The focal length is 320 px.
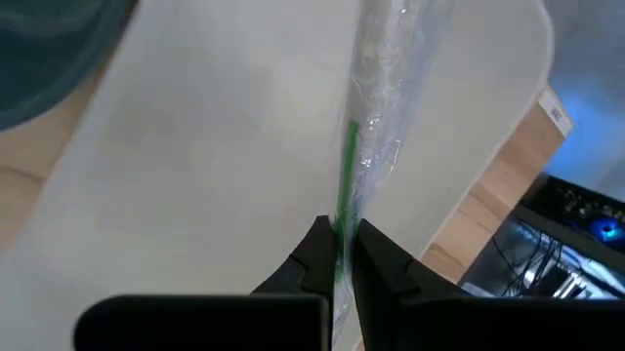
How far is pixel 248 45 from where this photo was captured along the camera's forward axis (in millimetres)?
156

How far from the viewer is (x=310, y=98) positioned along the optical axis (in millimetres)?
179

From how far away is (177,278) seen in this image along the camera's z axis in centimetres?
18.9

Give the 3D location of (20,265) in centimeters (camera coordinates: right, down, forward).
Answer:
(-14.3, 4.4, 15.4)

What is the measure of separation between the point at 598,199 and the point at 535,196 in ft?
0.85

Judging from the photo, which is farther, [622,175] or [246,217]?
[622,175]

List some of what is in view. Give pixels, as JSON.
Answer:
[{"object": "green-handled wrapped toothbrush", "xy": [376, 116]}]

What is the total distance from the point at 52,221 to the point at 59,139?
42 mm

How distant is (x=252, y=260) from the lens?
205 millimetres

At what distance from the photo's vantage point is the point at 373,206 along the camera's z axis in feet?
0.75

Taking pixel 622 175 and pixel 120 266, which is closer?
pixel 120 266

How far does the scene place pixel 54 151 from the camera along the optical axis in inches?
5.58

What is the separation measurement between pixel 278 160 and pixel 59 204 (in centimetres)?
11.0

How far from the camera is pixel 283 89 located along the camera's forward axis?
0.17 metres

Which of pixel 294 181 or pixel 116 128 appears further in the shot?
pixel 294 181

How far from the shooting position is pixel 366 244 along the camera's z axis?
8.3 centimetres

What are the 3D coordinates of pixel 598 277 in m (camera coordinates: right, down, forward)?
(1.708, 0.600, 1.872)

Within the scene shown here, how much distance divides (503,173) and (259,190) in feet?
0.72
